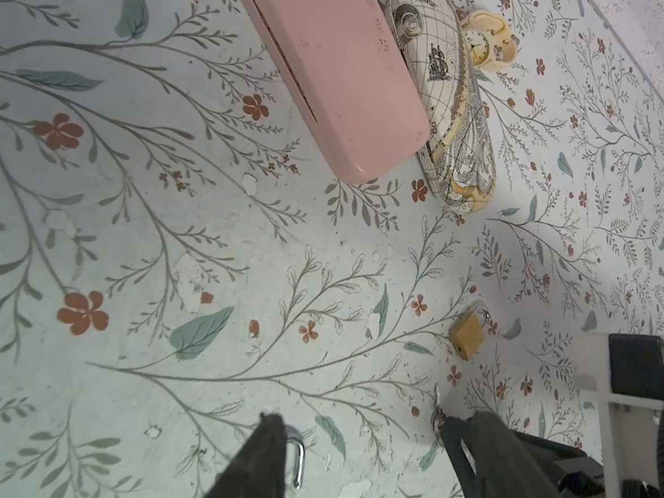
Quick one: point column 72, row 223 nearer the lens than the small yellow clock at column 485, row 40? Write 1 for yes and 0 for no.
1

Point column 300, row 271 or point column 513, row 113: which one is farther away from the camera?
My answer is point column 513, row 113.

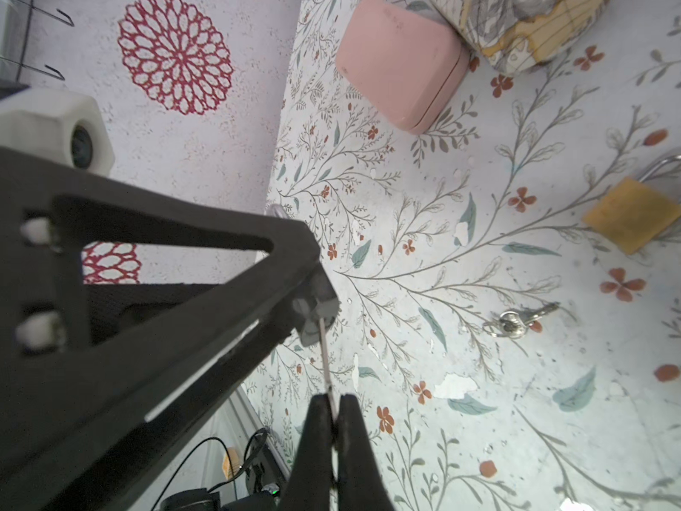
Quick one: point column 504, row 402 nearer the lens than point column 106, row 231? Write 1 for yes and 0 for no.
0

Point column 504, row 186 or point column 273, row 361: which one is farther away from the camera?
My answer is point column 273, row 361.

